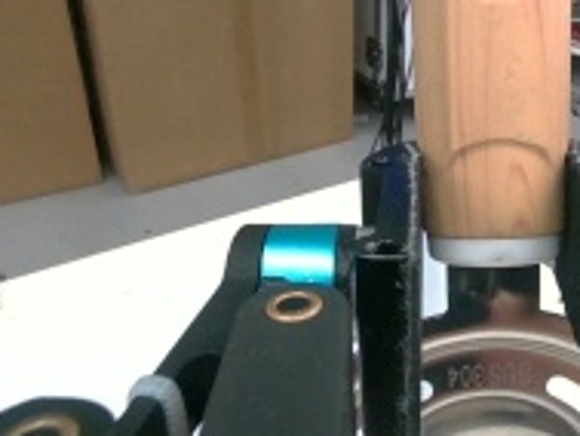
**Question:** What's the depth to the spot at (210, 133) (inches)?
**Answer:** Depth: 79.0 in.

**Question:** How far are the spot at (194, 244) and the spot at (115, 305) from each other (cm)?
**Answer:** I'd say 11.1 cm.

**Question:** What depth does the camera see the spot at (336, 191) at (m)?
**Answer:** The depth is 0.743 m.

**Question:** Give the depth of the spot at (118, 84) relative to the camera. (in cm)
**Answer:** 183.6 cm or so.

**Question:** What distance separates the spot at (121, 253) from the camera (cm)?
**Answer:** I'd say 66.8 cm.

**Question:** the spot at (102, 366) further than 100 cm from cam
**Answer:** No.

